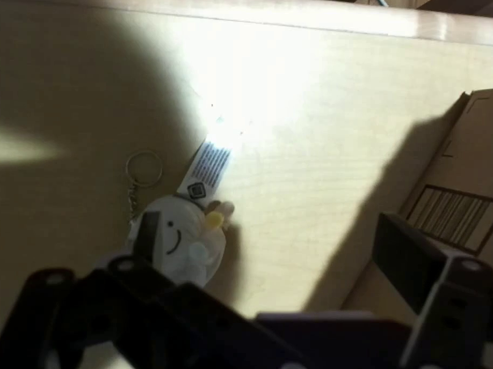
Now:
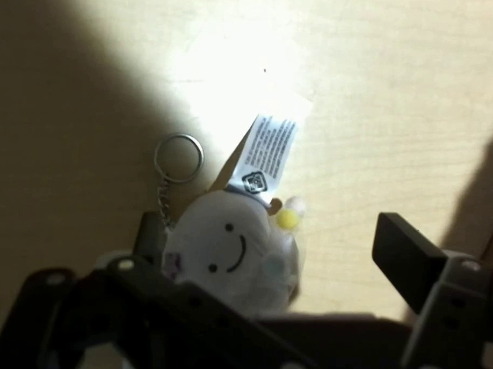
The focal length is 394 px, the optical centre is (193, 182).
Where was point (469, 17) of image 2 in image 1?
[374, 67]
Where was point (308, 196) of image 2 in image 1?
[242, 200]
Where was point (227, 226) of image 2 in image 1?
[169, 223]
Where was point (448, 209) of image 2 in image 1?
[351, 213]
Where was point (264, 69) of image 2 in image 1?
[211, 104]
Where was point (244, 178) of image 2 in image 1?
[188, 187]
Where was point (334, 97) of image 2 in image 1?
[265, 126]
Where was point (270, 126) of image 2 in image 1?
[214, 147]
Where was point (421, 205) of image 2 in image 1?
[330, 209]
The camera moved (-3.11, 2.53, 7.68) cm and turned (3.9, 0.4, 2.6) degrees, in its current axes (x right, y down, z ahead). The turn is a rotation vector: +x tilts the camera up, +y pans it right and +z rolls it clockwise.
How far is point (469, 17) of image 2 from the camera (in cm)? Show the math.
Match in image 1: (374, 67)
Lens distortion: small
Without the rotation = (374, 67) rotated by (-3.9, -0.4, -2.6) degrees = (363, 88)
Disparity in x = 363 - 469 = -106 px
Pixels from centre = 363 - 193 = 170 px
Depth = (focal length · move right - pixels from centre · move ahead) / disparity = (394 · (-3.11) - 170 · 7.68) / (-106) = (-1225.34 - 1305.6) / (-106) = -2530.94 / (-106) = 23.9 cm
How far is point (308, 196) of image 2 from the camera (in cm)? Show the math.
Match in image 1: (242, 200)
Lens distortion: small
Without the rotation = (242, 200) rotated by (-3.9, -0.4, -2.6) degrees = (241, 225)
Disparity in x = 241 - 308 = -67 px
Pixels from centre = 241 - 193 = 48 px
Depth = (focal length · move right - pixels from centre · move ahead) / disparity = (394 · (-3.11) - 48 · 7.68) / (-67) = (-1225.34 - 368.64) / (-67) = -1593.98 / (-67) = 23.8 cm
